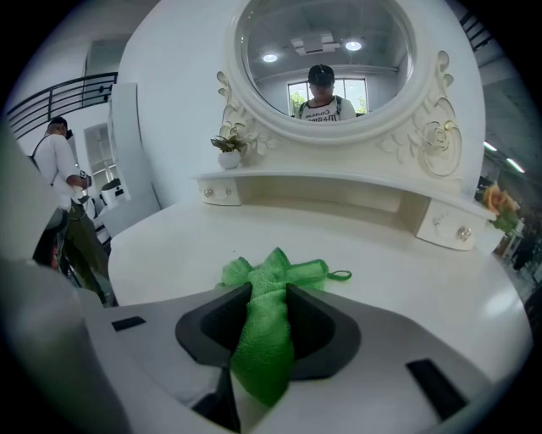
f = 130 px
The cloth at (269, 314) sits 8.8 cm from the camera.
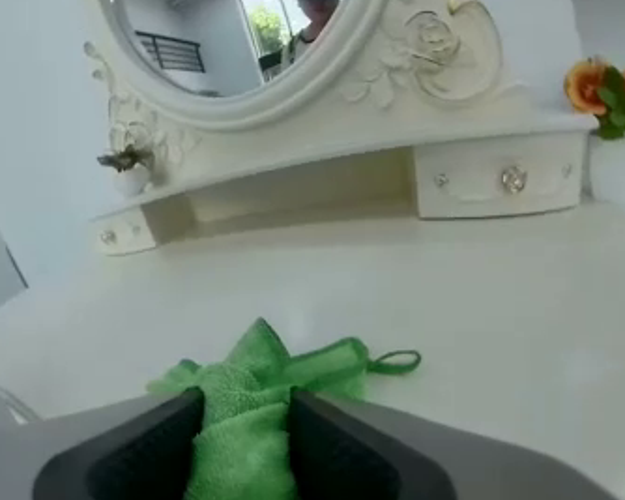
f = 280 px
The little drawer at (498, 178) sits 24.9 cm from the camera.
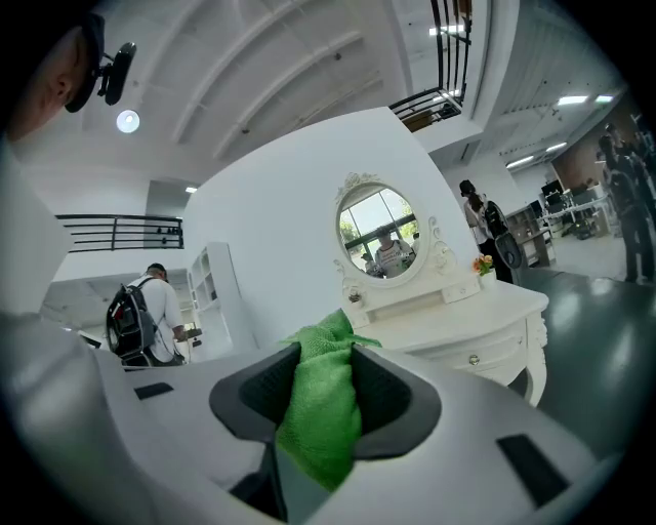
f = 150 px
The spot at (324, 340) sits 10.4 cm from the camera.
